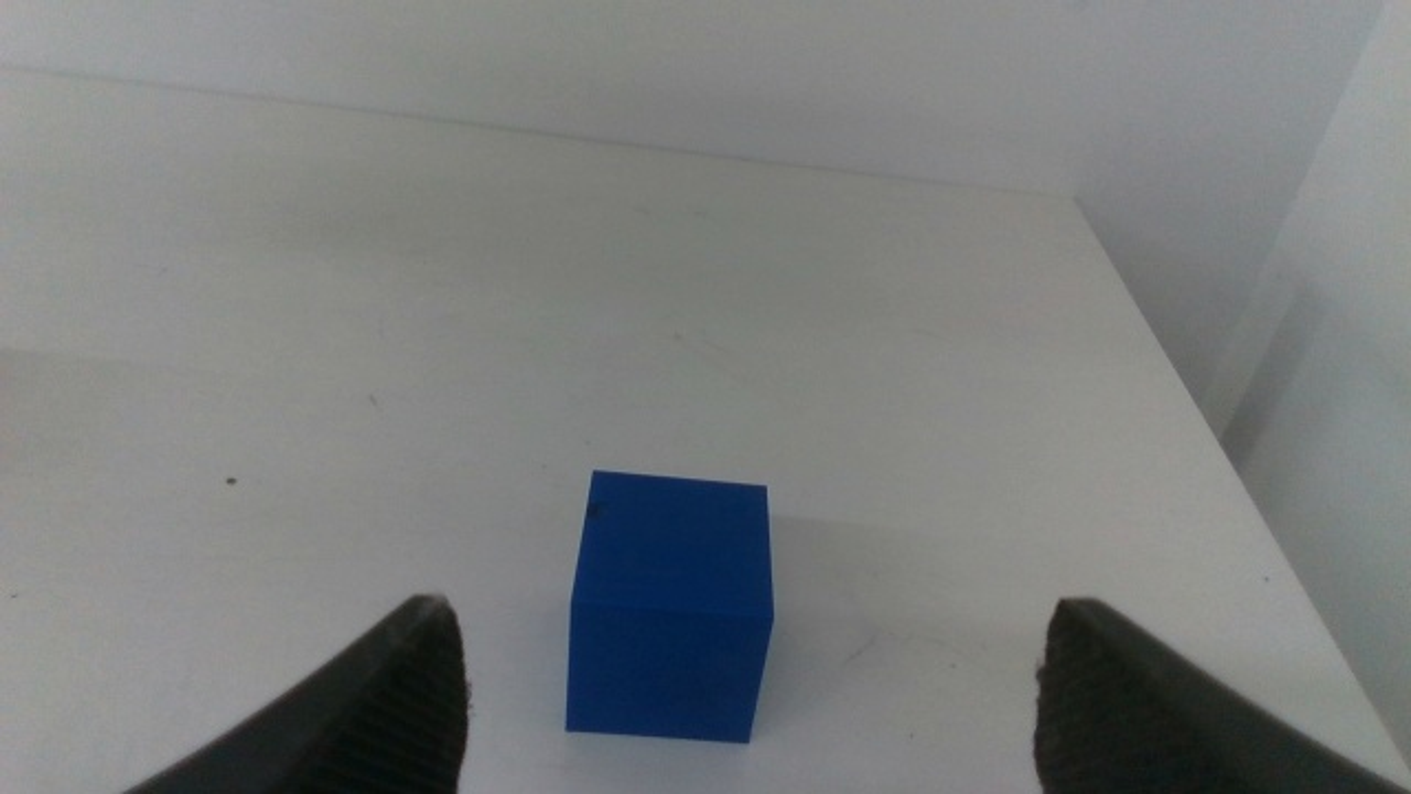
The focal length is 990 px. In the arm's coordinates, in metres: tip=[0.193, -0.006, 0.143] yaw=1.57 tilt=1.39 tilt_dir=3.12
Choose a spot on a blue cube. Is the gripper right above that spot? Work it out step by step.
Blue cube: at (669, 601)
Going straight down, the gripper lands: below the image
Error right in the image ≈ -0.007 m
Error up in the image ≈ 0.096 m
Image right, in the arm's axes = (cos(yaw), sin(yaw)) = (cos(1.57), sin(1.57)) = (0.001, 1.000)
Image up, in the arm's axes = (-sin(yaw), cos(yaw)) = (-1.000, 0.001)
Move = error right × image right + error up × image up = -0.007 × (0.001, 1.000) + 0.096 × (-1.000, 0.001) = (-0.096, -0.007) m
Goal = tip + move = (0.193, -0.006) + (-0.096, -0.007) = (0.097, -0.013) m
Length of the move = √((-0.096)² + (-0.007)²) = 0.096 m
Lined up (within 0.02 m)? 0.096 ≥ 0.02, so no
